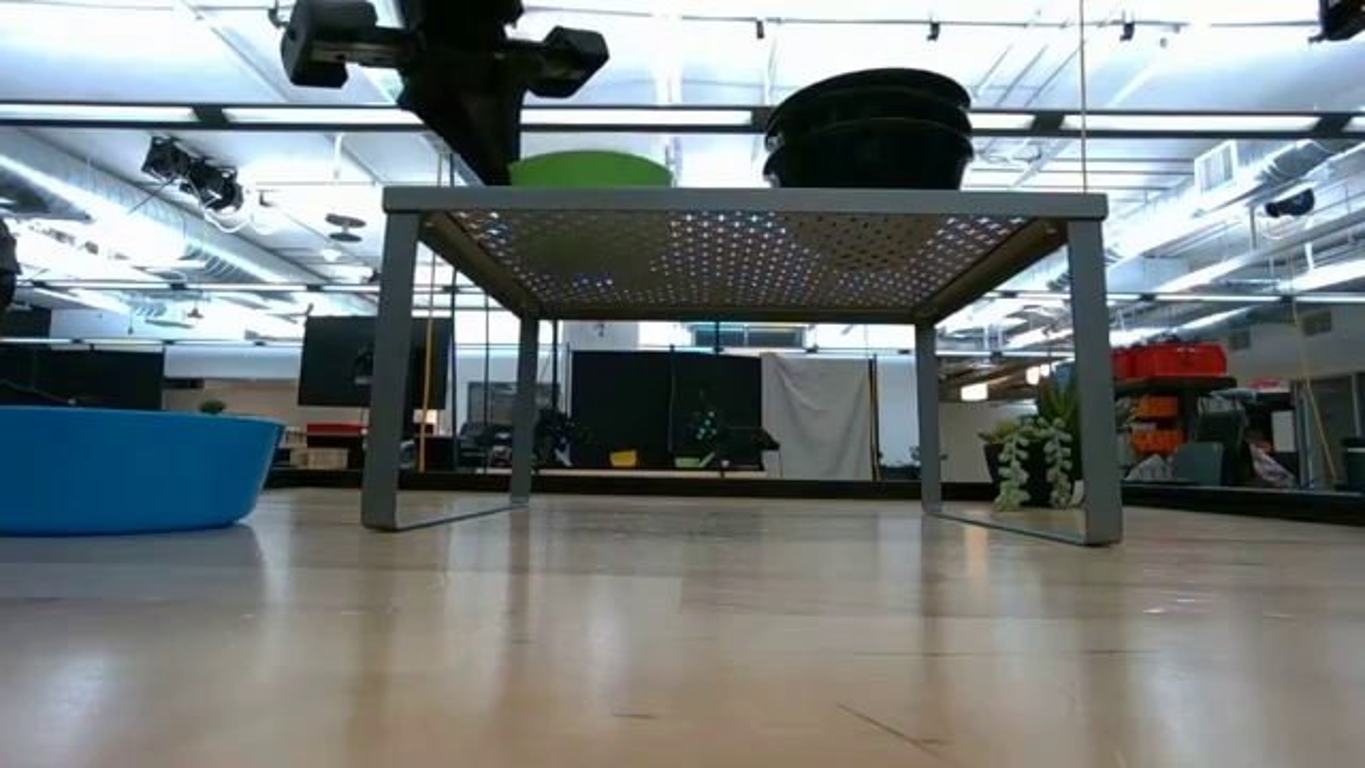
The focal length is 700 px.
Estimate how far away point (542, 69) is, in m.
0.410
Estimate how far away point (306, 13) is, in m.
0.324
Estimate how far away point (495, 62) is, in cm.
40.5
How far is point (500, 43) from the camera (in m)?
0.407
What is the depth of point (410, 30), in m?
0.370
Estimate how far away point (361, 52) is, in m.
0.361
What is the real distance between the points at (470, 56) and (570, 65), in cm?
9.0
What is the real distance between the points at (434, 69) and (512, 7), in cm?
6.3
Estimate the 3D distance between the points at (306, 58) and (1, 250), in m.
0.237
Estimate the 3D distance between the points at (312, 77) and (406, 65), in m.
0.049
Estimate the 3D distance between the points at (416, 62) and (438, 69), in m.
0.013
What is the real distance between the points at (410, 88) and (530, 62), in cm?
6.8
